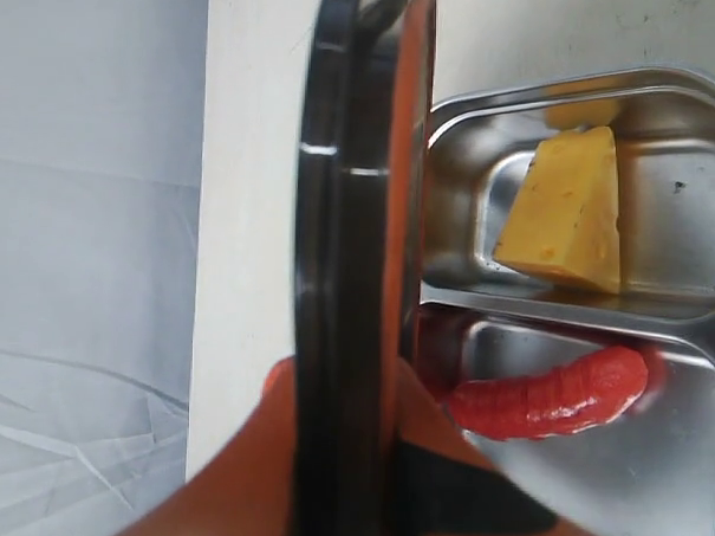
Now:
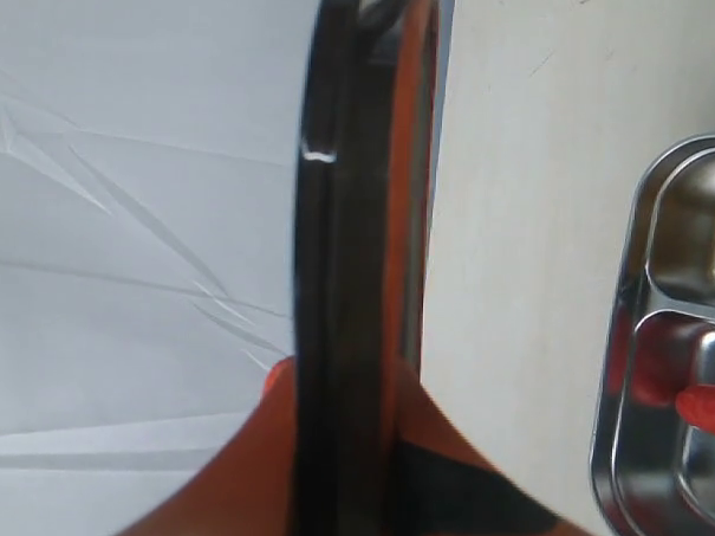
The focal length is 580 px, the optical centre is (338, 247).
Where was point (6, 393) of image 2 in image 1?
out of view
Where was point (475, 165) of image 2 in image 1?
[242, 155]
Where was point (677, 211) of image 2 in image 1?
[435, 189]
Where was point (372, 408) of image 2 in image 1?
on the gripper
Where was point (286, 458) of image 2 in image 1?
on the gripper
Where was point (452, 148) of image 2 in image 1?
[217, 137]
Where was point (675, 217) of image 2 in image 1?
[433, 195]
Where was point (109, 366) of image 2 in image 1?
out of view
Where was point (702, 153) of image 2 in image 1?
[455, 120]
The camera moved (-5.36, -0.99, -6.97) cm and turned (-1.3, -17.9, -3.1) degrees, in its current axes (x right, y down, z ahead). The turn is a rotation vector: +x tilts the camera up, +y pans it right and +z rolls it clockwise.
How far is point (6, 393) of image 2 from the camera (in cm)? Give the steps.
In image 1: out of view, so can't triangulate
Depth by eye ≈ 49.9 cm
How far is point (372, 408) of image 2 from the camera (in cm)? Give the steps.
In image 1: it moves with the camera, so can't triangulate
Depth by eye ≈ 8.0 cm
